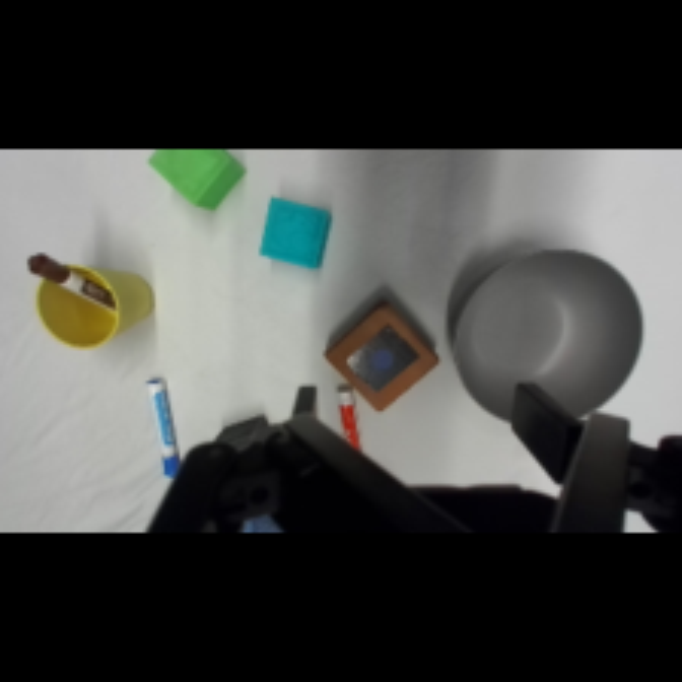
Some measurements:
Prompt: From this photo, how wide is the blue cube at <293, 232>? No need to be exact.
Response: about 6 cm

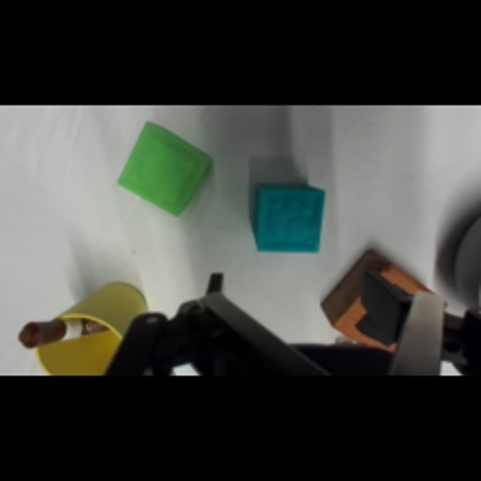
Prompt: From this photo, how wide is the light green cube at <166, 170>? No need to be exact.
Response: about 6 cm

